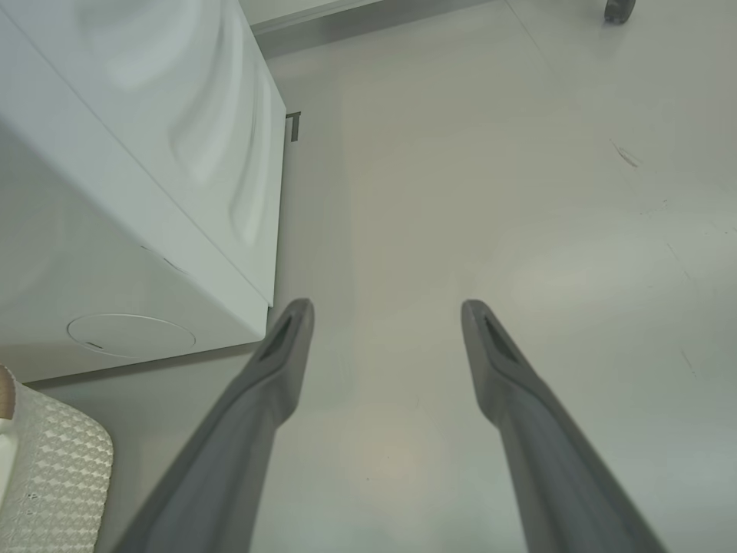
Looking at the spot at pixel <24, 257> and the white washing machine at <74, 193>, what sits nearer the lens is the white washing machine at <74, 193>.
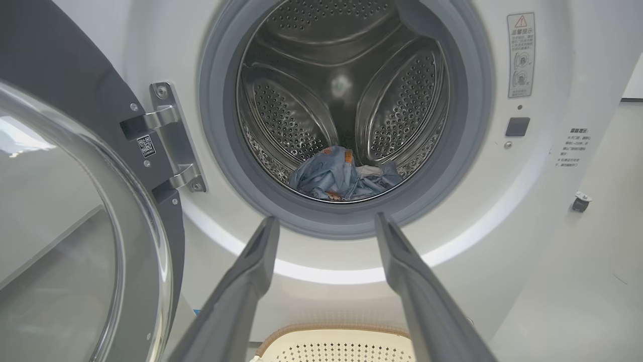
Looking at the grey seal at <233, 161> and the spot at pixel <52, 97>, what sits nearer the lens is the spot at pixel <52, 97>.
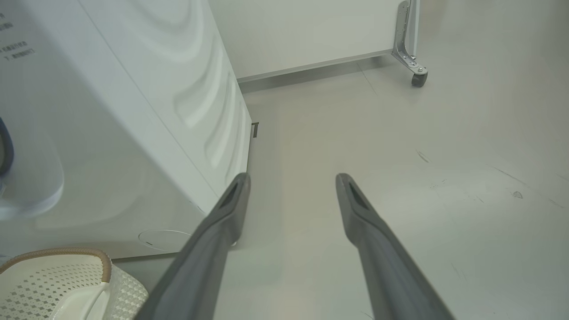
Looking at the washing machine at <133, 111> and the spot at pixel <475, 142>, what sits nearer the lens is the washing machine at <133, 111>.
